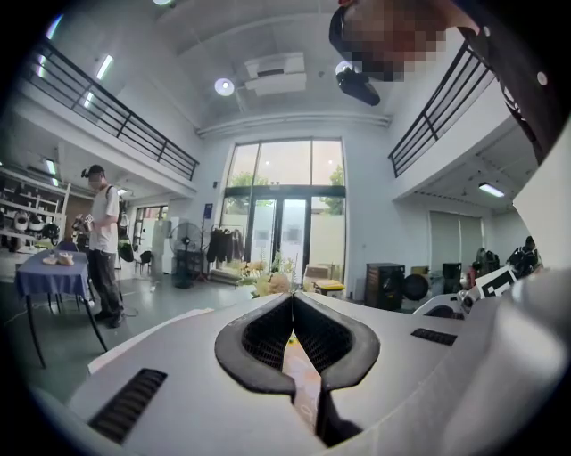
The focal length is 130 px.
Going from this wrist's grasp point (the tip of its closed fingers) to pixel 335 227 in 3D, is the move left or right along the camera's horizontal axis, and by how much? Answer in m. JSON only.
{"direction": "right", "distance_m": 1.148}

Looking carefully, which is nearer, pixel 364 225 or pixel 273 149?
pixel 364 225

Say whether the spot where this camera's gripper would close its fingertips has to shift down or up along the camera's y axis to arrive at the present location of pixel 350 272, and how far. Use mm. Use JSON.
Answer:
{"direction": "down", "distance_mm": 990}

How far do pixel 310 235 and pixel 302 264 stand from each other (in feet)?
2.484

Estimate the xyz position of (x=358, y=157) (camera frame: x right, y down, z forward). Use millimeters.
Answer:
(1856, -1839, 3127)

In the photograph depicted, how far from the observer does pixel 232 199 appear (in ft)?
12.015

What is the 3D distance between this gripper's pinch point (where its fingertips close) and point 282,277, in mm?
277

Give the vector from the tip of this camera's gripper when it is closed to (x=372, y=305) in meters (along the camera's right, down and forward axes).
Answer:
(1.513, 1.389, 1.890)

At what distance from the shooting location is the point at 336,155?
3.500 m

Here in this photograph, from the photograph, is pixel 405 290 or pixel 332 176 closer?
pixel 405 290

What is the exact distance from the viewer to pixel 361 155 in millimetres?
3117

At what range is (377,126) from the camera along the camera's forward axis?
3.032m

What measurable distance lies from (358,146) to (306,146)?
1.490m

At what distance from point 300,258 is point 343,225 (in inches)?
52.96

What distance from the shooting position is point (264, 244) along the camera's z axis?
337.2cm

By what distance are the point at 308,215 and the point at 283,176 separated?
1283 mm

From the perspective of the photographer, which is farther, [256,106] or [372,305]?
[256,106]

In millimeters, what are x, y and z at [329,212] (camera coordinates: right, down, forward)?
(1042, -343, 3316)

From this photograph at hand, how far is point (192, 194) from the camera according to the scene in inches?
137.98

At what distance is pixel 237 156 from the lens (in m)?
3.896

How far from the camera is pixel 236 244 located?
9.971ft

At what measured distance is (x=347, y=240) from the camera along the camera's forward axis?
2.990 metres

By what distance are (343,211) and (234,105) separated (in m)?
4.852

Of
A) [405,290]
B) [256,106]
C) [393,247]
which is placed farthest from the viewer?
[256,106]

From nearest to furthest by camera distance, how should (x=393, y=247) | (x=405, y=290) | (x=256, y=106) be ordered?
(x=405, y=290), (x=393, y=247), (x=256, y=106)

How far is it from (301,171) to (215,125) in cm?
352.0

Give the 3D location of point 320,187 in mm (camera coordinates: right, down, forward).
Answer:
(835, -1001, 3364)
